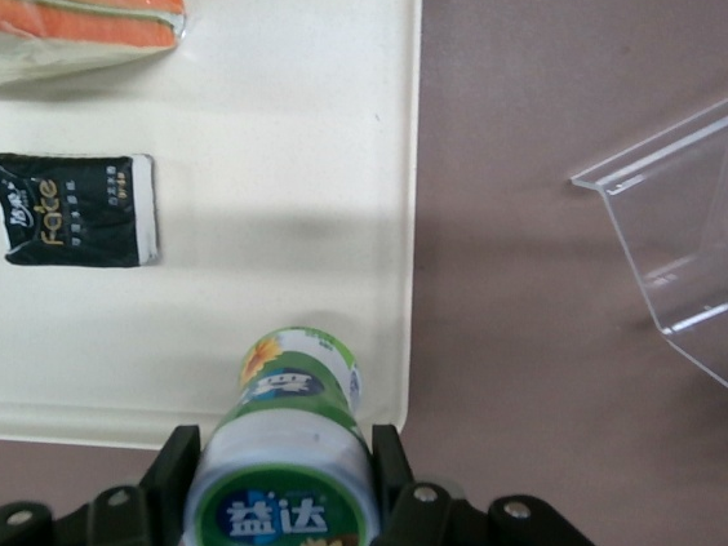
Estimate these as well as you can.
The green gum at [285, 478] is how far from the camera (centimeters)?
Roughly 12.8 cm from the viewpoint.

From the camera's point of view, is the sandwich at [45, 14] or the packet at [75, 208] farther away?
Probably the packet.

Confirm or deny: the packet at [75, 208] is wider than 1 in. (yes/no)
yes

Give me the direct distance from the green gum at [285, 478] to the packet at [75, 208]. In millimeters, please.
Roughly 172 mm.

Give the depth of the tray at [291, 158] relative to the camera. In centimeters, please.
The camera is 24.7 cm from the tray at [291, 158].

